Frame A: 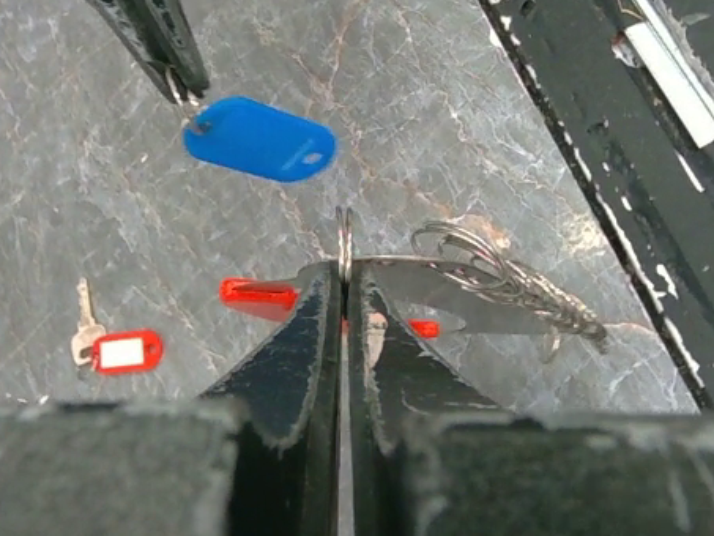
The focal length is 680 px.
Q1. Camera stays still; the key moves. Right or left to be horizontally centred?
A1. right

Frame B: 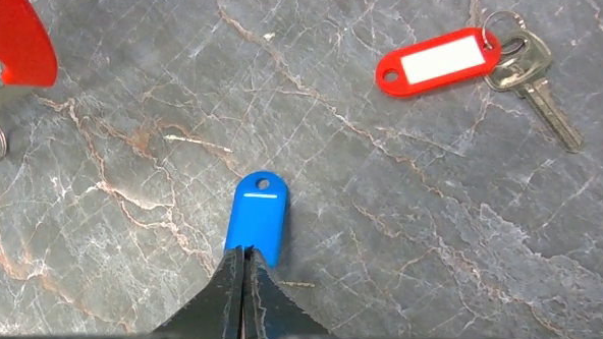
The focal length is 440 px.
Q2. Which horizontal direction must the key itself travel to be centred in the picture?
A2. left

